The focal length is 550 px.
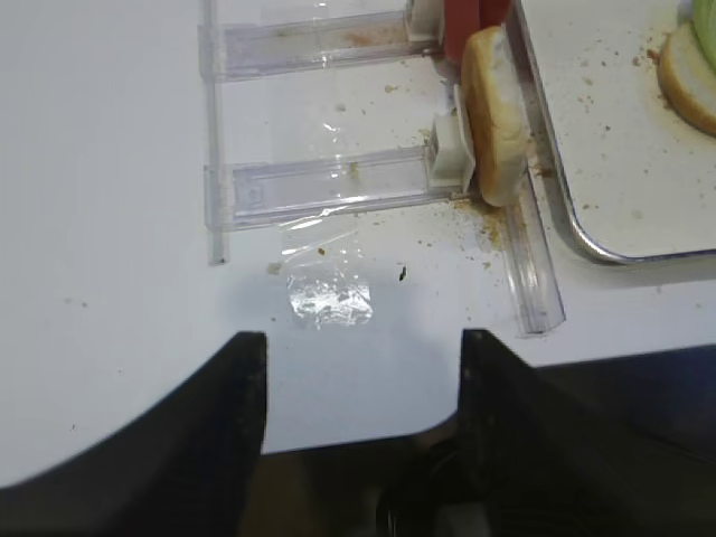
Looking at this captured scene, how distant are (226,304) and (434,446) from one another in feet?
0.444

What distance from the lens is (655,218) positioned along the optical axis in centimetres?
31.2

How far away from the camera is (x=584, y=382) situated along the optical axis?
0.295 meters

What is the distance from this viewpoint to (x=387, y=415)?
28.3cm

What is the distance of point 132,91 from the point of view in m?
0.351

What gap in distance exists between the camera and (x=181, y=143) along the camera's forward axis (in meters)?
0.338

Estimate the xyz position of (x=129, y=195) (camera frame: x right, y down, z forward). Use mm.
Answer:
(-137, -28, 327)

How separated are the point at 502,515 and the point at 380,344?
8.01 inches

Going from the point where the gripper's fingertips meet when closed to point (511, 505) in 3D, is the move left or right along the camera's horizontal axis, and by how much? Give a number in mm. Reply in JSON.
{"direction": "right", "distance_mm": 23}

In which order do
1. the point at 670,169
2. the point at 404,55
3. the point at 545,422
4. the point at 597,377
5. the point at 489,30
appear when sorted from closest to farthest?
1. the point at 545,422
2. the point at 489,30
3. the point at 597,377
4. the point at 670,169
5. the point at 404,55

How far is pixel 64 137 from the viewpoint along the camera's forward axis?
1.121ft

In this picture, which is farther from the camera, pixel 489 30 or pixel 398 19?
pixel 398 19

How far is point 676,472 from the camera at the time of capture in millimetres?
64

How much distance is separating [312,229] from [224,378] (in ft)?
0.742

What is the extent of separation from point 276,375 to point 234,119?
0.160 meters

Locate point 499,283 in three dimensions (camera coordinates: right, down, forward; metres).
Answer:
(0.078, 0.023, 0.305)

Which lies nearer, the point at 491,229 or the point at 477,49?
the point at 477,49

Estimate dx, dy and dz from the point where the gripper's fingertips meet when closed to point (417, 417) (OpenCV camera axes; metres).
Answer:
(0.029, 0.062, 0.162)

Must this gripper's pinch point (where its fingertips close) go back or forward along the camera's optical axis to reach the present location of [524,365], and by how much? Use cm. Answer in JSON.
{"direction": "back", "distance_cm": 2.2}

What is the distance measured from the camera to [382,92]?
13.66 inches

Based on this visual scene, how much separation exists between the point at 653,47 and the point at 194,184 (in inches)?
11.76

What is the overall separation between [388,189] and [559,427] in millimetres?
254

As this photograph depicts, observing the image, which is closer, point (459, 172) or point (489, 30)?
point (489, 30)

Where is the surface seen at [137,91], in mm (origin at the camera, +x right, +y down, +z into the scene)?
(-142, -96, 351)

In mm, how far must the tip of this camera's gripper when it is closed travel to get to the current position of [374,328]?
178

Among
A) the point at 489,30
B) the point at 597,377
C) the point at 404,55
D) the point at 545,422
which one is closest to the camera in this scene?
the point at 545,422

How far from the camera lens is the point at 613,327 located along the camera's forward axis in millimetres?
296
